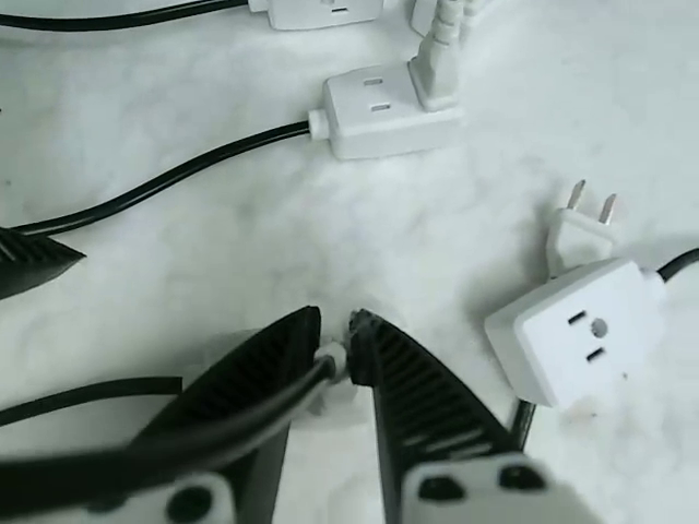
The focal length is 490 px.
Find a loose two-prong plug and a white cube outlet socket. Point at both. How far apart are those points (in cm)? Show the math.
Loose two-prong plug: pixel (579, 228), depth ≈ 17.6 cm
White cube outlet socket: pixel (578, 329), depth ≈ 14.8 cm
Difference across the image ≈ 3.4 cm
Depth difference = 17.6 - 14.8 = 2.8 cm
Total distance = √(difference across the image² + depth difference²) = √(3.4² + 2.8²) = 4.4 cm
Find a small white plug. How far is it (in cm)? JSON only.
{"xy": [330, 361], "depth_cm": 12.1}
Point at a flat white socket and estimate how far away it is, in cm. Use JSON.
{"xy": [382, 109], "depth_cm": 17.7}
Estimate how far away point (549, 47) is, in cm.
22.0
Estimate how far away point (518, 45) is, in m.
0.219
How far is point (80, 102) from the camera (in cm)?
20.2
